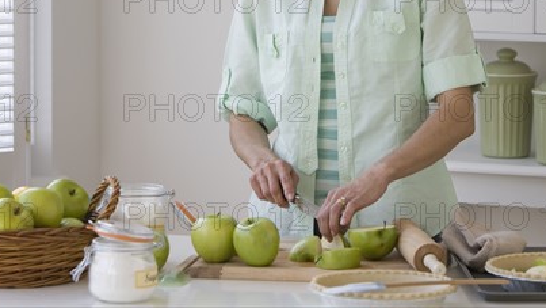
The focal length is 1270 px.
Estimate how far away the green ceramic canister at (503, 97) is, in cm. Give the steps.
Opposite edges: (510, 48), (501, 158)
True size ≈ 33.6 cm
Size in pixels = √((510 - 501)² + (158 - 48)²) = 110 px
Distance = focal length · true size / size in pixels = 1270 · 33.6 / 110 = 387.9 cm
